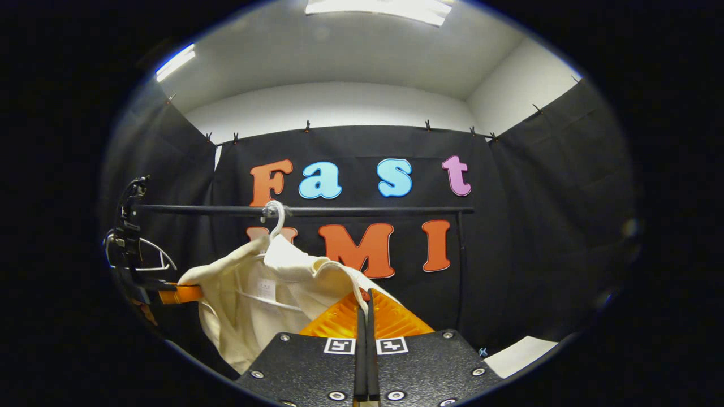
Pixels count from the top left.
<question>Can you tell me which is farther away, the spot at pixel (462,290) or the spot at pixel (353,149)? Tell me briefly.</question>
<answer>The spot at pixel (353,149) is further.</answer>
<question>Please estimate how far the spot at pixel (486,171) lies from the spot at pixel (373,157). Tell me briefly.</question>
<answer>I get 774 mm.</answer>
<question>What depth does the camera see the spot at pixel (486,171) at? Tell me briefly.</question>
<answer>1001 mm, roughly.</answer>
<question>Which sits in front relative to the camera, the spot at pixel (425,83) or the spot at pixel (373,157)? Tell me briefly.</question>
<answer>The spot at pixel (373,157) is the nearer one.</answer>
